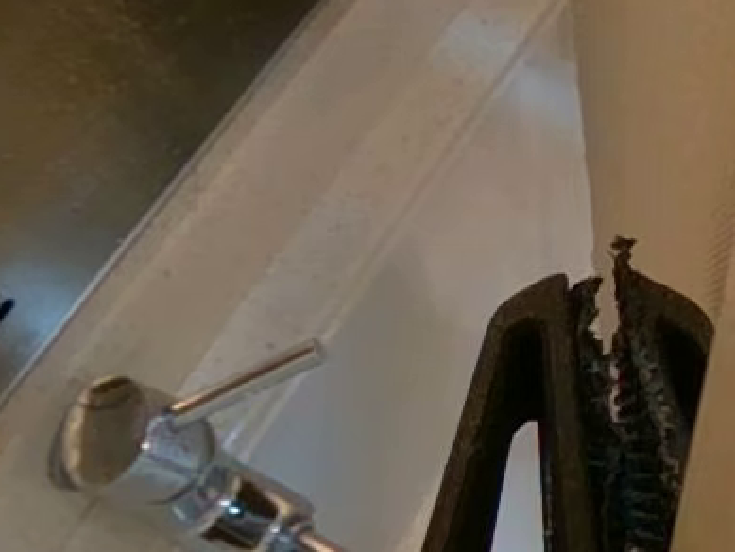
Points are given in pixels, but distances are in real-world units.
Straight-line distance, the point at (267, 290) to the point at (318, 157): 7.3 cm.
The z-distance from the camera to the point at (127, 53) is 60.3 cm.
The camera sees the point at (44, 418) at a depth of 52.1 cm.
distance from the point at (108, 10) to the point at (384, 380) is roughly 22.5 cm
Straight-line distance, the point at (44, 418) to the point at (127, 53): 18.6 cm.
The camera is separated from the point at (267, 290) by 63.2 cm.
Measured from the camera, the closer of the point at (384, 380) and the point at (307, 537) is the point at (307, 537).
